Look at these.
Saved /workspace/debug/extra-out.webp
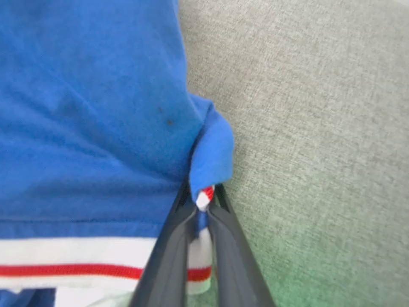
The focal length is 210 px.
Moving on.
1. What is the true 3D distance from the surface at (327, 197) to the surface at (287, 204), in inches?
0.8
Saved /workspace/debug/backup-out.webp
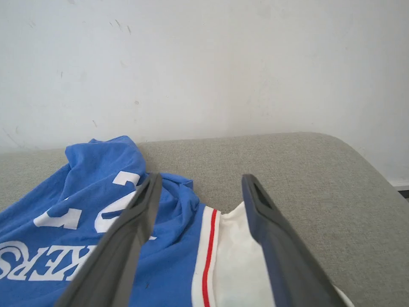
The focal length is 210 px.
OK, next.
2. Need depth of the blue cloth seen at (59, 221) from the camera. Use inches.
9.4
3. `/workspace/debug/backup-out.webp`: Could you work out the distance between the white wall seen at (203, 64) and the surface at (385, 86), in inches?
16.4
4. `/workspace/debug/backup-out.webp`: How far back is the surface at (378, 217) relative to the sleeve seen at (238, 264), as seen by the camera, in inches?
2.2
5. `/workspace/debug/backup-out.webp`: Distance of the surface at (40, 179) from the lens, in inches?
13.3
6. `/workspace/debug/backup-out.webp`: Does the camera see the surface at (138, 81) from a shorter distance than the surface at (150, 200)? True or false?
false
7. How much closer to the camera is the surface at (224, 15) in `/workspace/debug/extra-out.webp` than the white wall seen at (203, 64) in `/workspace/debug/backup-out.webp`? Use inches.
12.3
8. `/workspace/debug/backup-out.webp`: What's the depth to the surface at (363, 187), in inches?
12.2
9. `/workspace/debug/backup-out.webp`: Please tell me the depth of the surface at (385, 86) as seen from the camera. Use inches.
18.7
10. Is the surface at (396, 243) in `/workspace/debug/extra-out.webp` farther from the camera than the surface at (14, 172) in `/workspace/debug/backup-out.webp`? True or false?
false
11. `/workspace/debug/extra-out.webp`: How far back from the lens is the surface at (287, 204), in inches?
4.1
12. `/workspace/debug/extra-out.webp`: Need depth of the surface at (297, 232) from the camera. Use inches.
3.9
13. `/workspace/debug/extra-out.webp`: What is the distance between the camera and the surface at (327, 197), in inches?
4.1
